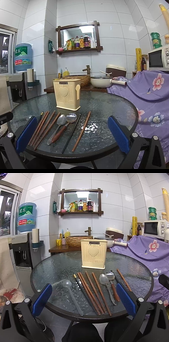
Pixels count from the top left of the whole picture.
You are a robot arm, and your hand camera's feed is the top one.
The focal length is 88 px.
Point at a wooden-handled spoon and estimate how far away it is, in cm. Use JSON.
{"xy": [66, 125], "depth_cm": 30.5}
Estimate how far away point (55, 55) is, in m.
1.399
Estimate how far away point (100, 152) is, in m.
0.173
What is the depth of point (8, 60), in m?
1.017
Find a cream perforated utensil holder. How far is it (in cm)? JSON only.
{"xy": [67, 96], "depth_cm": 44.4}
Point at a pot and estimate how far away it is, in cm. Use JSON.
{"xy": [101, 82], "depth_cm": 91.0}
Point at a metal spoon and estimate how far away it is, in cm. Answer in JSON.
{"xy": [58, 127], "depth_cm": 29.9}
